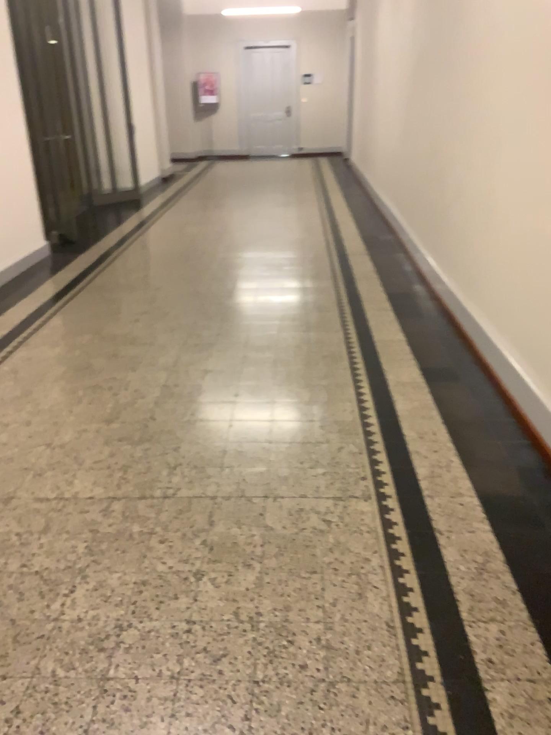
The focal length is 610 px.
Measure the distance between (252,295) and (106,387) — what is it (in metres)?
1.68

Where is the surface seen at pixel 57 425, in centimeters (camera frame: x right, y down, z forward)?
(-102, 31, 290)

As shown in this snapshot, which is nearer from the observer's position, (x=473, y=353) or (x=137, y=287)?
(x=473, y=353)

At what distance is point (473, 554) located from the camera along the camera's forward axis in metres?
2.05

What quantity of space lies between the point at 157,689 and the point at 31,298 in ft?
12.1

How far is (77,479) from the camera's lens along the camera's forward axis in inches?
97.8

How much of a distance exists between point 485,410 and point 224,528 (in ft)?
4.75

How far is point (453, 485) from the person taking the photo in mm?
2396

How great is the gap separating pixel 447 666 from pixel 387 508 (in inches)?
26.9

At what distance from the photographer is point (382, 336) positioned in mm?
3859

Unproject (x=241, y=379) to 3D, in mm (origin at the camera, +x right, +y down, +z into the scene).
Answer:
(-180, 106, 3328)

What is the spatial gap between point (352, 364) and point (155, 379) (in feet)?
3.64

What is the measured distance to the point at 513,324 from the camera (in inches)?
126

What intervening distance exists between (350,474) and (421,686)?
3.21ft

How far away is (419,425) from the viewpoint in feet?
9.31

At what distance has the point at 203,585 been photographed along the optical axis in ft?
6.36

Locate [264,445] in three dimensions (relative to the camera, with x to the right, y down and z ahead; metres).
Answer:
(-0.05, 0.38, 2.70)

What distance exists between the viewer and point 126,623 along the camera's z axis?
1806 millimetres

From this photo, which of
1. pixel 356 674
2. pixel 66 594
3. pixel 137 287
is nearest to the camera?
pixel 356 674

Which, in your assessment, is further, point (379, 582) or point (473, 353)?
point (473, 353)

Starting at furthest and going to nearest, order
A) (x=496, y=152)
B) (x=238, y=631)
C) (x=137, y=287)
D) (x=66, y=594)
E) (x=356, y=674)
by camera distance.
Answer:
(x=137, y=287)
(x=496, y=152)
(x=66, y=594)
(x=238, y=631)
(x=356, y=674)

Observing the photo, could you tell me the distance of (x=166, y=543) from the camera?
2123mm
